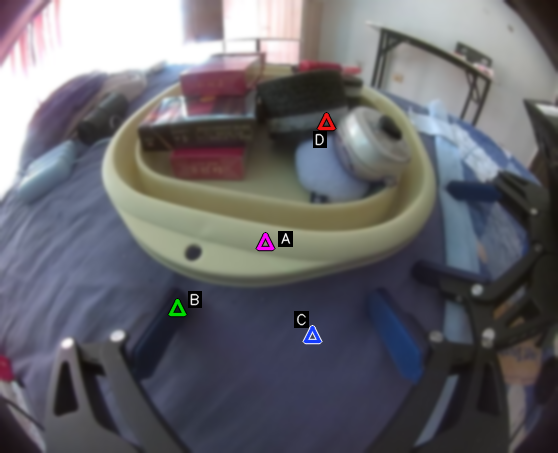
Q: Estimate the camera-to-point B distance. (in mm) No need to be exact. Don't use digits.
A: ninety-nine millimetres
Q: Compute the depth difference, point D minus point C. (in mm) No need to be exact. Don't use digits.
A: twenty-seven millimetres
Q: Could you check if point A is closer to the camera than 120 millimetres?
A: yes
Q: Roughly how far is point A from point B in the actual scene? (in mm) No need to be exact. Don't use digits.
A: sixty-two millimetres
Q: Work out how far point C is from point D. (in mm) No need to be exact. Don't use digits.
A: one hundred thirty-nine millimetres
